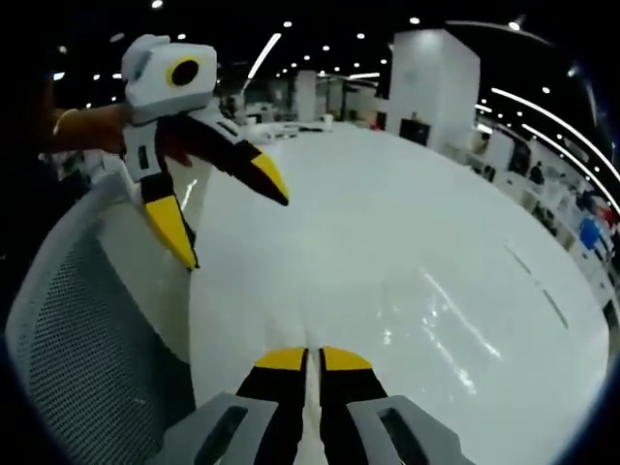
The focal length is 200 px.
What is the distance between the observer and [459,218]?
319 mm

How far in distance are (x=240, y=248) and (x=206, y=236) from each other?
58 mm

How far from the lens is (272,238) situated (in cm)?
25.5

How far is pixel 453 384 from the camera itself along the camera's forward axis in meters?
0.12

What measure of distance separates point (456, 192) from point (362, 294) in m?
0.42

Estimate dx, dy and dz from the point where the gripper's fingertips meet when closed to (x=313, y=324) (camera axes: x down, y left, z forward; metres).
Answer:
(0.014, 0.009, 0.042)

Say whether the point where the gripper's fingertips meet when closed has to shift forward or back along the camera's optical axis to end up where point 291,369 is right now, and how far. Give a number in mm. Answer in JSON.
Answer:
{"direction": "back", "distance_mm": 47}

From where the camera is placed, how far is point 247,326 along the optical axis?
0.546 feet

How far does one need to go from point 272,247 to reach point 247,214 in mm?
84

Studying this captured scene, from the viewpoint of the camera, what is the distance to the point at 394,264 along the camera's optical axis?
0.752 ft

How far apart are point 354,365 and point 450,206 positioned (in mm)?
405

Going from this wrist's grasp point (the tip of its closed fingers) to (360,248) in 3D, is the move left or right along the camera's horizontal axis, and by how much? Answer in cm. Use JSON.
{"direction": "right", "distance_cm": 5.0}

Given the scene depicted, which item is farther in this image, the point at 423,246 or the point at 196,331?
the point at 423,246

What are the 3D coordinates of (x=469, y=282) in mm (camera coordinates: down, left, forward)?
(49, -204, 203)

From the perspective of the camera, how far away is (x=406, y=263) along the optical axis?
0.760 feet

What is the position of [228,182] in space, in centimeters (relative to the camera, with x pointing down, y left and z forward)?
(-12.2, 16.4, 37.1)

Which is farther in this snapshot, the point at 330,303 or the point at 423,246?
the point at 423,246

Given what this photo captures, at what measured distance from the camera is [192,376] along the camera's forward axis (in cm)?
12.4

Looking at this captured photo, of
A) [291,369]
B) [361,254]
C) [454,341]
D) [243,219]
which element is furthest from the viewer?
[243,219]

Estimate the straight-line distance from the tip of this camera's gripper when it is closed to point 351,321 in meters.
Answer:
0.05

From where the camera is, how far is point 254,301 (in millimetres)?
187

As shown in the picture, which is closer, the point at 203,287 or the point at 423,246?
the point at 203,287

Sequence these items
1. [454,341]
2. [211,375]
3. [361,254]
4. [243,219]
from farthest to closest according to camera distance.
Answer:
[243,219] > [361,254] > [454,341] > [211,375]

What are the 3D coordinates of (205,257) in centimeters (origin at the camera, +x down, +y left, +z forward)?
(1.6, 12.6, 22.4)

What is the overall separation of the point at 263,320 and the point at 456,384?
0.19 m

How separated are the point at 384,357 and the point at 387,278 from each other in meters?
0.09

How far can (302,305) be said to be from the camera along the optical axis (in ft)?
0.61
